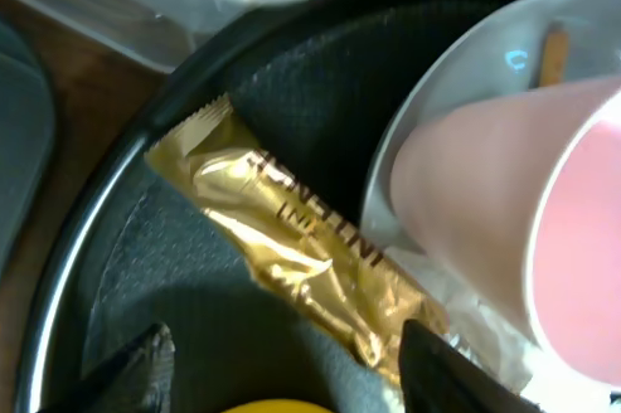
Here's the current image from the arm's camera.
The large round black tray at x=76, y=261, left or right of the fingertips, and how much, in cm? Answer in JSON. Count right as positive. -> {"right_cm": -6.7}
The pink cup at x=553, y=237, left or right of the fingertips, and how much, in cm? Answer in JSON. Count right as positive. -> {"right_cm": 8.5}
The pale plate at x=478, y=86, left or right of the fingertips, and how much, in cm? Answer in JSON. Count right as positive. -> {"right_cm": 7.8}
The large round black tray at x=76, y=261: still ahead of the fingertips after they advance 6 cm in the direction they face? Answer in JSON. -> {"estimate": false}
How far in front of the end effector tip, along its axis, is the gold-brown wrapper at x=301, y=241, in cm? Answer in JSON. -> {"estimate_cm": 4.3}
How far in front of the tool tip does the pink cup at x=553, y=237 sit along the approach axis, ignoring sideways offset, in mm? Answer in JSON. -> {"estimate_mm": 40}
